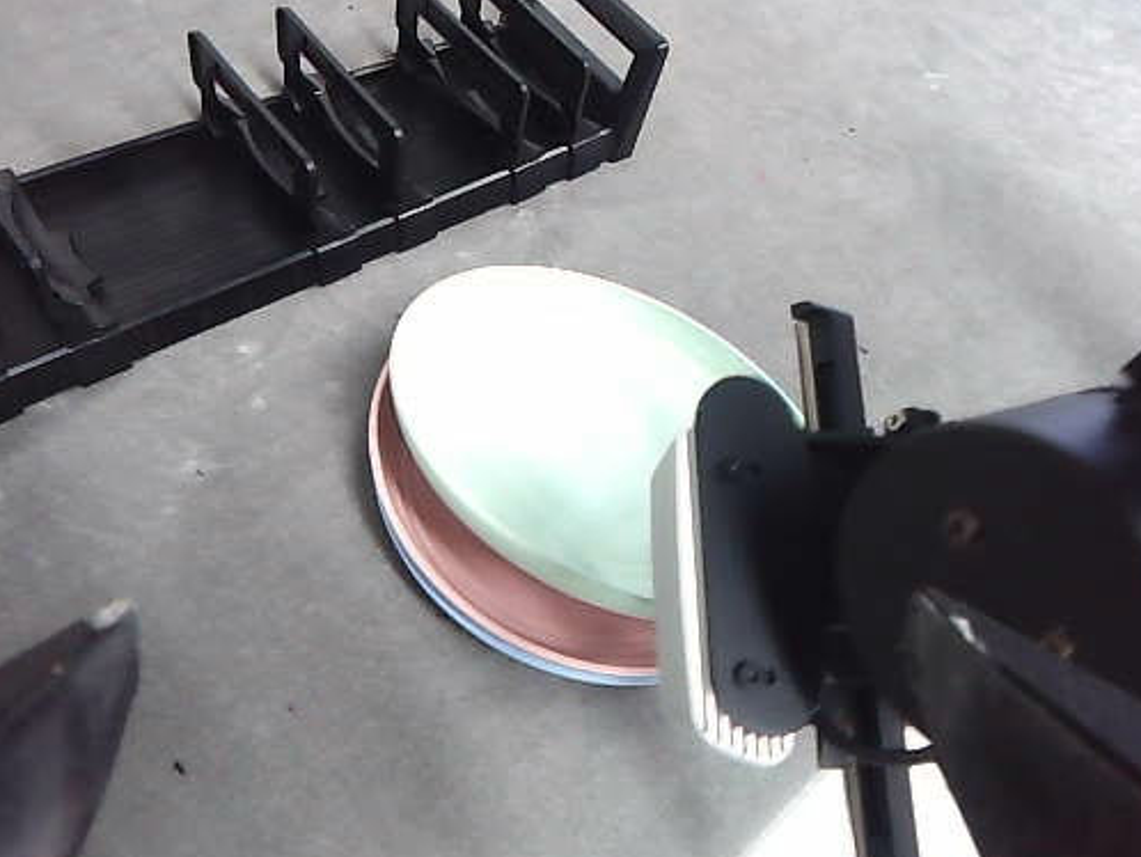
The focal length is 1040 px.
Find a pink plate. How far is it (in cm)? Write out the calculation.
Position in the image: (537, 624)
Opposite edges: (370, 447), (619, 683)
Apparent span = sqrt((619 - 370)**2 + (683 - 447)**2) = 343 px
Physical span ~ 13.9 cm
Distance = focal length * physical span / apparent span = 1040 * 13.9 / 343 = 42.1 cm
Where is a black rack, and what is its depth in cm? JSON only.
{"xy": [1, 296], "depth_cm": 46.8}
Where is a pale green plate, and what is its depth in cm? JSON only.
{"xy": [546, 383], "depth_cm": 46.7}
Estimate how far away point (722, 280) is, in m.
0.58
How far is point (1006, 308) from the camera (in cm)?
61.1
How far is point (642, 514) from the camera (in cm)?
43.3
